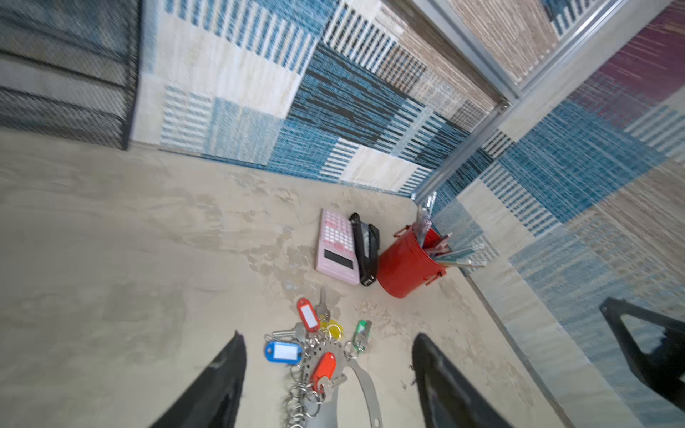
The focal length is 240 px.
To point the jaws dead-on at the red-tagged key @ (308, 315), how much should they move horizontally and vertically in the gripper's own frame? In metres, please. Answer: Move the gripper 0.027 metres left and 0.198 metres down.
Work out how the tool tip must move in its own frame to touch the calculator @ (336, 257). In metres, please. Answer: In the gripper frame, the offset from the fingertips to the calculator @ (336, 257) is 0.018 metres right, 0.181 metres down and 0.284 metres forward.
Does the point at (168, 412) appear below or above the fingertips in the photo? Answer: The point at (168, 412) appears below the fingertips in the photo.
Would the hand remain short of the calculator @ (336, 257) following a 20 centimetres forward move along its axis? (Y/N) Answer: Y
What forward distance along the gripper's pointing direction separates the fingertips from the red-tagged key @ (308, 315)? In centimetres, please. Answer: 18.2 centimetres ahead.
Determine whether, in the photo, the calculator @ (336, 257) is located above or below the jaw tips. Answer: In the photo, the calculator @ (336, 257) is above the jaw tips.
